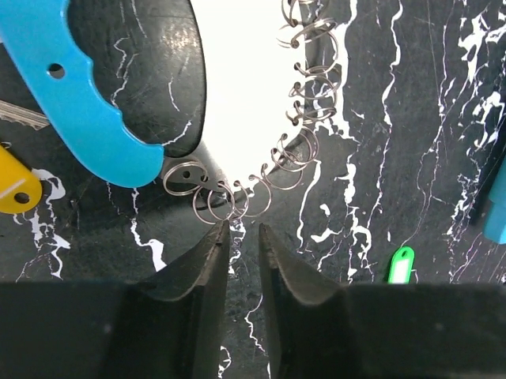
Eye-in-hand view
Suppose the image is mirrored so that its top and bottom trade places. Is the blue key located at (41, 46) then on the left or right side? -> left
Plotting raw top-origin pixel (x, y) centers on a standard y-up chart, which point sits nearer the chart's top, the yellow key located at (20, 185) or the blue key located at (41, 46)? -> the yellow key
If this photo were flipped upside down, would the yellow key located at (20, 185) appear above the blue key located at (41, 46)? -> yes
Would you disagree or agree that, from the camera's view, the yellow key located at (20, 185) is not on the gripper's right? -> agree
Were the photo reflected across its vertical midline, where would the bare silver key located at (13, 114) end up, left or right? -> right
